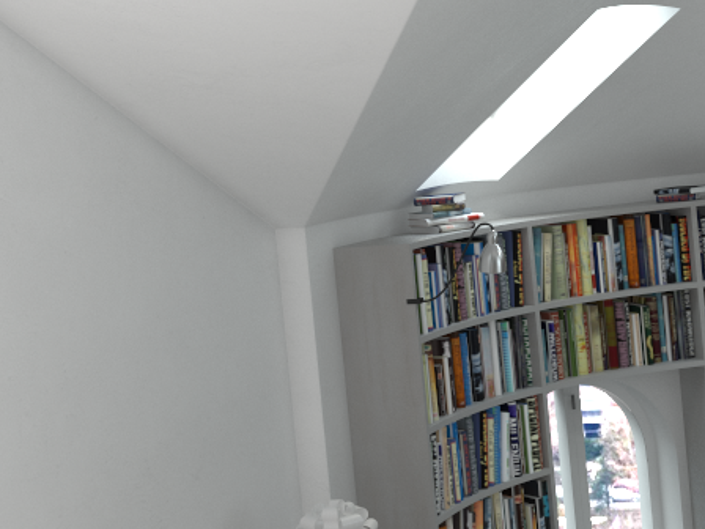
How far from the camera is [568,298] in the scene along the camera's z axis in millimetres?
6702

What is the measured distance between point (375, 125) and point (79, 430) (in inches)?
56.8

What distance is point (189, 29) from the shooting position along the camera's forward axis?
3.97 metres

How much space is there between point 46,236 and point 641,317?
362 centimetres

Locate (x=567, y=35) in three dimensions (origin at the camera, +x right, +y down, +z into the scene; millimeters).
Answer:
(848, -908, 5551)

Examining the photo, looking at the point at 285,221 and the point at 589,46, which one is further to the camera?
the point at 589,46

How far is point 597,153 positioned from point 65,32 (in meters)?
3.45

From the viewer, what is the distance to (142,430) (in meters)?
4.62

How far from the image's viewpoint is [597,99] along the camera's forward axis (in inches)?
250

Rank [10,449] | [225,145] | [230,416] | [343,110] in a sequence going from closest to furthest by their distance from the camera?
[10,449], [343,110], [225,145], [230,416]

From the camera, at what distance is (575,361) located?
6.77 meters

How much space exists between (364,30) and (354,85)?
0.38m

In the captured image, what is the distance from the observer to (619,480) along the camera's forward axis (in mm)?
26976

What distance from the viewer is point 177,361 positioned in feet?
16.0

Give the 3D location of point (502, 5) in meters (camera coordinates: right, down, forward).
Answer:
(0.47, -0.82, 4.42)

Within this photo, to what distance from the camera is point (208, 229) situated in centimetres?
513

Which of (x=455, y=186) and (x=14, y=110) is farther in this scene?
(x=455, y=186)

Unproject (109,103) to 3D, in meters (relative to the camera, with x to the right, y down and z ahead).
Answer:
(-0.80, -0.53, 4.52)

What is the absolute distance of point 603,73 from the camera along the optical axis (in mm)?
6190

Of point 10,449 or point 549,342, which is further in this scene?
point 549,342

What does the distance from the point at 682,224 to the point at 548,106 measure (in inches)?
39.6

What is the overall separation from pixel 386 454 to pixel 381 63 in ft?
7.45

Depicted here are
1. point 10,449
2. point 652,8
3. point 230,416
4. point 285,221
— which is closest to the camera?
point 10,449
